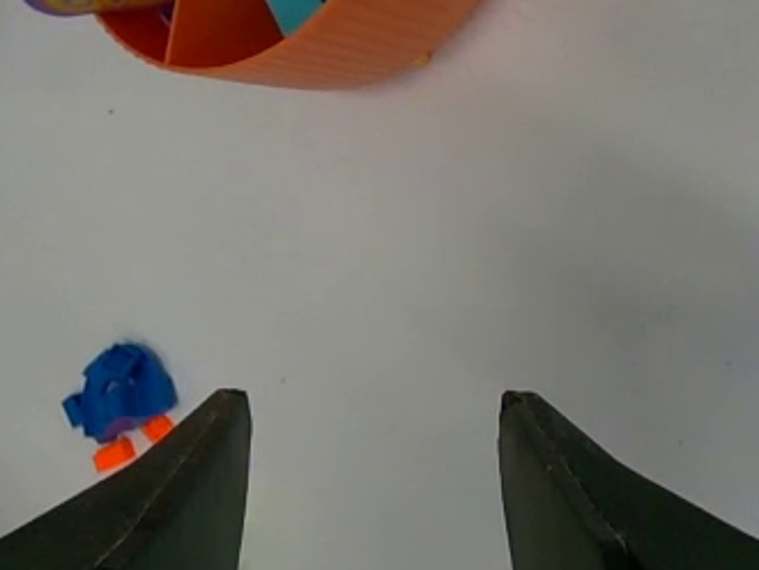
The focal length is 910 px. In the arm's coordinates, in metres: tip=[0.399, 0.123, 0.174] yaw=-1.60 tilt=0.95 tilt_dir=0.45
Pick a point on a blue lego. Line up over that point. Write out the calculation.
Blue lego: pixel (125, 394)
Spot straight below the gripper: (675, 318)
Offset right in the picture ≈ -0.254 m
Offset up in the picture ≈ -0.045 m
Picture right, in the arm's axes = (cos(yaw), sin(yaw)) = (cos(-1.60), sin(-1.60)) = (-0.029, -1.000)
Picture up, in the arm's axes = (-sin(yaw), cos(yaw)) = (1.000, -0.029)
Move = offset right × picture right + offset up × picture up = -0.254 × (-0.029, -1.000) + (-0.045) × (1.000, -0.029) = (-0.038, 0.255) m
Goal = tip + move = (0.399, 0.123) + (-0.038, 0.255) = (0.361, 0.378) m
Length of the move = √((-0.038)² + 0.255²) = 0.258 m
Lined up before the move (within 0.02 m)? 0.258 ≥ 0.02, so no
